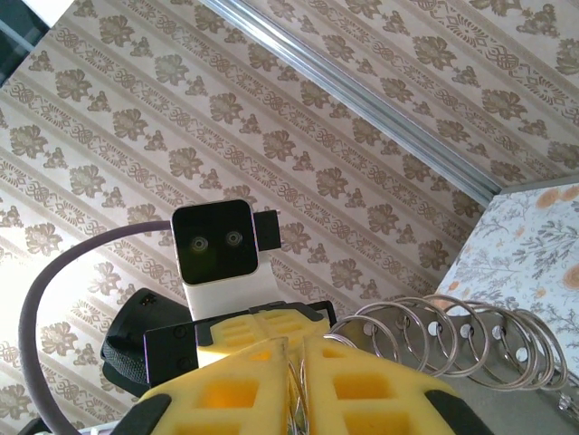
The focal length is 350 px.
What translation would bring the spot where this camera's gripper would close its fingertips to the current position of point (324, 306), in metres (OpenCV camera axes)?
(0.018, 0.017, 0.116)

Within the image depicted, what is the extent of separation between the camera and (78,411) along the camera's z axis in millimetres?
683

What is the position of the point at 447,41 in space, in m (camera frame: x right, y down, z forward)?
(0.222, -0.251, 0.500)

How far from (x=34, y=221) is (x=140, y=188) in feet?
0.692

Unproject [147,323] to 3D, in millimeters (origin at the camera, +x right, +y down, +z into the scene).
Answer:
(-97, 72, 236)

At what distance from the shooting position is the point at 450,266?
70.1cm

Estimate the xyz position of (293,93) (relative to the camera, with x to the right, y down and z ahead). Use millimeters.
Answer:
(3, -262, 751)

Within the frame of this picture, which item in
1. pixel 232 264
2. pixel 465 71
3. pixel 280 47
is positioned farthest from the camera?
pixel 280 47

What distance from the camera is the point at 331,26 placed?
624mm

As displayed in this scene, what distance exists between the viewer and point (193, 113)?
72.8 cm

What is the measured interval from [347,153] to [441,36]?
0.300 m

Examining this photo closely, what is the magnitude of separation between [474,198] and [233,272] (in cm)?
73.1

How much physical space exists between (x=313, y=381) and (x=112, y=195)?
738mm

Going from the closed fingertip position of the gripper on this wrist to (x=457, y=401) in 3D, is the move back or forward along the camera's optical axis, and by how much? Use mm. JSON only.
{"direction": "back", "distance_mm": 33}

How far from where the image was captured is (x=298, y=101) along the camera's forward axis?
0.751 m

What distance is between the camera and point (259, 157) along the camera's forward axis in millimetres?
740

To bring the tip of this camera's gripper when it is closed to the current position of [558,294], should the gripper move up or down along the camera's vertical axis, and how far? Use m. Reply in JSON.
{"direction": "down", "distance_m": 0.061}

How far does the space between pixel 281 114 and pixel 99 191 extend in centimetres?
40.1

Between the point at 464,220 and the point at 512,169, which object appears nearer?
the point at 512,169

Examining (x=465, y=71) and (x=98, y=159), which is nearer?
(x=465, y=71)

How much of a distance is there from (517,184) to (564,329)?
383mm

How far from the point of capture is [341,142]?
75.7 centimetres

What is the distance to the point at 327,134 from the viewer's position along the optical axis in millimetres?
755

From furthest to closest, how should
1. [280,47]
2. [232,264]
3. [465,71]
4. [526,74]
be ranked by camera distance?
[280,47] > [465,71] > [526,74] > [232,264]

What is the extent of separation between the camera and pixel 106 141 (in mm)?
706

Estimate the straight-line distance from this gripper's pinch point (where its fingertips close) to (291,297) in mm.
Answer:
655
